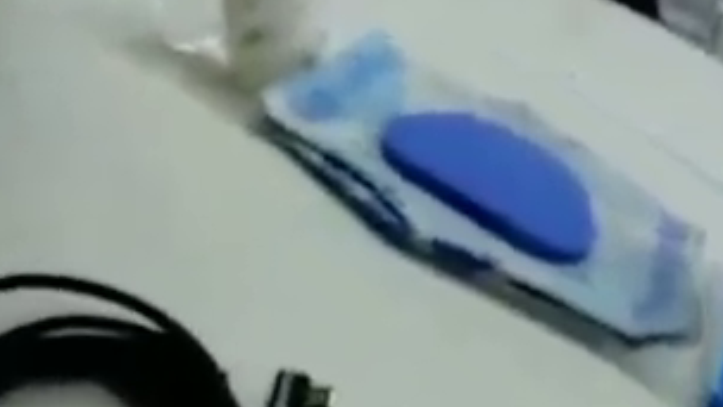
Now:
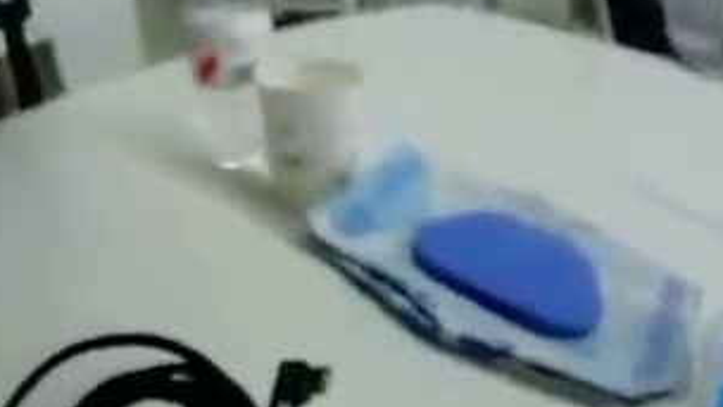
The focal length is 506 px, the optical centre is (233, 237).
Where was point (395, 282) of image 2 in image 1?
[359, 173]
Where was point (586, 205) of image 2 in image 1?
[574, 131]
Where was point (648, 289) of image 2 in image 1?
[645, 223]
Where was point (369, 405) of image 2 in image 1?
[321, 309]
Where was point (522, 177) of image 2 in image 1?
[505, 93]
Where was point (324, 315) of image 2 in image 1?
[280, 208]
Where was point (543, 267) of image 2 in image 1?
[530, 179]
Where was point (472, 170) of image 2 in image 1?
[451, 78]
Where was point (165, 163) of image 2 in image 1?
[115, 45]
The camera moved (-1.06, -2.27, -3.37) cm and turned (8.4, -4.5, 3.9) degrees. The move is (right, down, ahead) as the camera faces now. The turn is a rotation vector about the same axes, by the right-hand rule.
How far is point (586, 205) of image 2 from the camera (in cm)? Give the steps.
Same point in image 1: (574, 131)
Lens distortion: too large to triangulate
Depth ~ 28.5 cm
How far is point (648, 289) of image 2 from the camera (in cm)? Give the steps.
Same point in image 1: (645, 223)
Lens distortion: too large to triangulate
Depth ~ 19.7 cm
